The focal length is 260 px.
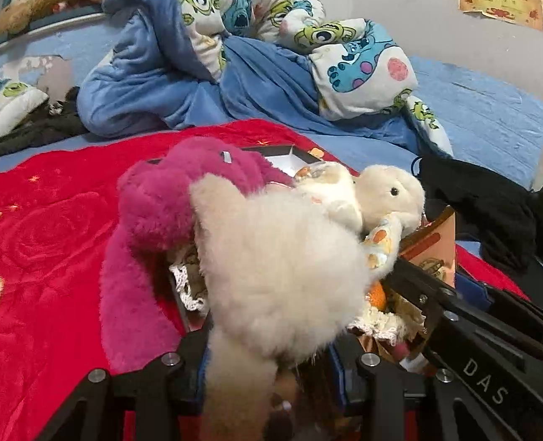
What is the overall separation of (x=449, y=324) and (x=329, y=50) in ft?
2.780

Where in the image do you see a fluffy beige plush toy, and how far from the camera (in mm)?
[281, 275], 76 mm

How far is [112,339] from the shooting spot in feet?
0.327

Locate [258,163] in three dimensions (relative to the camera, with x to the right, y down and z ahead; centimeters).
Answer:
(-1.2, -5.4, 23.6)

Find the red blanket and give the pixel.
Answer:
(30, 250)

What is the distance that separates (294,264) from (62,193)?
0.369 m

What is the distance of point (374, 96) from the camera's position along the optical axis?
2.178 ft

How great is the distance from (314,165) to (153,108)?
548mm

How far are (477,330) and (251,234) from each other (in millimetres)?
89

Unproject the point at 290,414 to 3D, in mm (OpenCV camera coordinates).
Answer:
(8, 79, 83)

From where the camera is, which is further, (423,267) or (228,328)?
(423,267)

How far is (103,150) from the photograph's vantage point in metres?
0.400

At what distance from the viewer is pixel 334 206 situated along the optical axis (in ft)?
0.524

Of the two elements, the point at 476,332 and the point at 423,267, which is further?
the point at 423,267

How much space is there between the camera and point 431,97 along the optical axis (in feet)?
2.472

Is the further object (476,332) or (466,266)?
(466,266)

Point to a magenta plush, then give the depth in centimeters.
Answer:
(151, 225), 10.6 centimeters

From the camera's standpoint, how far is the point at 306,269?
3.02 inches

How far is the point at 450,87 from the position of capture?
670 millimetres

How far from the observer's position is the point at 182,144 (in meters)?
0.205
